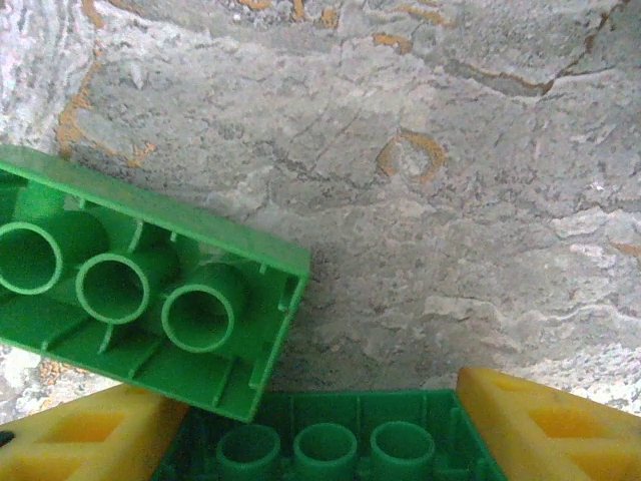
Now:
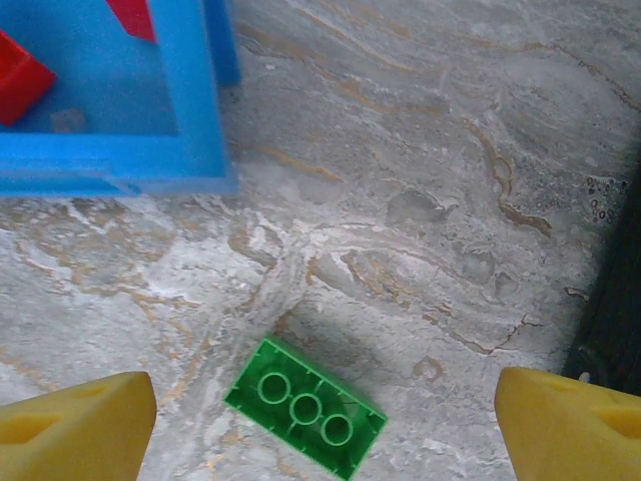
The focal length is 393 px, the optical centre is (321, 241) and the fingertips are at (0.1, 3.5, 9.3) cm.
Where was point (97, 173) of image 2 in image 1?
out of view
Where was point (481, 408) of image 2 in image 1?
[538, 215]
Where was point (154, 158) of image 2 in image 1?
out of view
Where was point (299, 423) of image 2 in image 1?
[113, 321]
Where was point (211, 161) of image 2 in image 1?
out of view
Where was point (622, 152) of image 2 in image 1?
out of view
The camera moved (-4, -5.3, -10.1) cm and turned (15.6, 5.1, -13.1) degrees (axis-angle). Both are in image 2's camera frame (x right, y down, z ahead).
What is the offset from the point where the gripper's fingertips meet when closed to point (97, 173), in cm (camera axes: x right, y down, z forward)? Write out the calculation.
Match in image 1: out of view, so can't triangulate
Depth ~ 13.2 cm
Right of the camera = (x - centre x) * depth / focal length = (97 - 321) * 13.2 / 393 = -7.5 cm
Down from the camera = (y - centre y) * depth / focal length = (173 - 241) * 13.2 / 393 = -2.3 cm
From the fingertips = (right, down, depth) - fingertips = (-7.5, -2.3, 13.2) - (0.1, 3.5, 9.3) = (-7.6, -5.8, 3.9) cm
Between the fingers? no
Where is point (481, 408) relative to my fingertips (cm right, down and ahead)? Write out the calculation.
Match in image 1: (538, 215)
Lens distortion: small
Corrected for the turn = (538, 215) rotated by (-15.6, -5.1, 13.1) degrees = (489, 367)
Shift in y = 367 - 408 = -41 px
Pixels from centre = 367 - 241 = 126 px
Depth = (focal length * move down - pixels from centre * move ahead) / shift = (393 * (-5.3) - 126 * (-10.1)) / (-41) = (-2082.9 - (-1272.6)) / (-41) = -810.3 / (-41) = 19.8 cm
Right of the camera = (x - centre x) * depth / focal length = (481 - 321) * 19.8 / 393 = 8.1 cm
Down from the camera = (y - centre y) * depth / focal length = (408 - 241) * 19.8 / 393 = 8.4 cm
From the fingertips = (right, down, depth) - fingertips = (8.1, 8.4, 19.8) - (0.1, 3.5, 9.3) = (8.0, 4.9, 10.5) cm
Between the fingers? no
